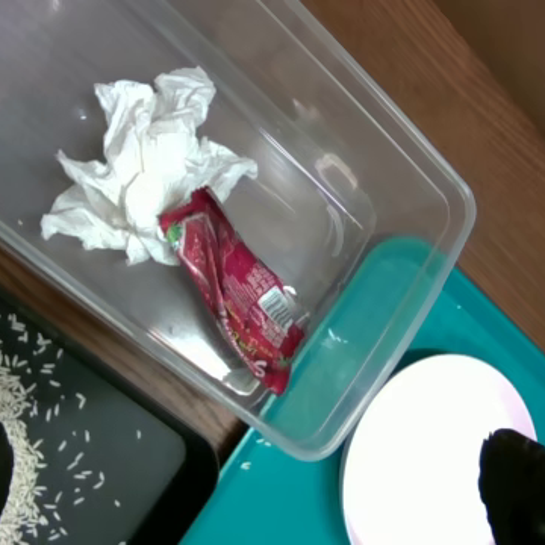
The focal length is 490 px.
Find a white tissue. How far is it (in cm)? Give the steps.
Pixel: (161, 164)
Edges: (128, 258), (186, 68)
Apparent size = √((186 - 128)² + (258 - 68)²) = 199 px
Physical size ≈ 12.3 cm
Depth = focal length · physical size / apparent size = 490 · 12.3 / 199 = 30.3 cm
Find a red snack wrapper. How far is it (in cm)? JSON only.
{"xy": [241, 288], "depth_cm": 31.0}
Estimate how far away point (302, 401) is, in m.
0.335
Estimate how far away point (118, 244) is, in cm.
28.9
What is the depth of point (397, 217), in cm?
36.4
